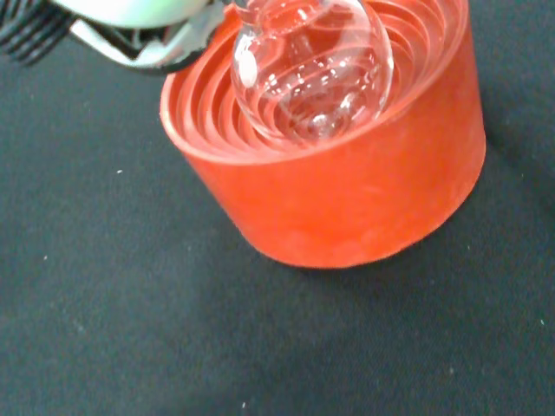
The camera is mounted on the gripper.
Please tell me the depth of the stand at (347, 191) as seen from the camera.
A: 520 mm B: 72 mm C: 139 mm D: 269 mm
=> C
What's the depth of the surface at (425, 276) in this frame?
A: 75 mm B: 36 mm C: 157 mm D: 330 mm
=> C
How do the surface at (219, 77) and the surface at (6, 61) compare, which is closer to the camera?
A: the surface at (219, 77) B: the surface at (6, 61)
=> A
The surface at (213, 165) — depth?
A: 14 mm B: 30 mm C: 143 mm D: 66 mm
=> C
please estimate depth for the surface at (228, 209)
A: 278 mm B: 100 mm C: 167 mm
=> C
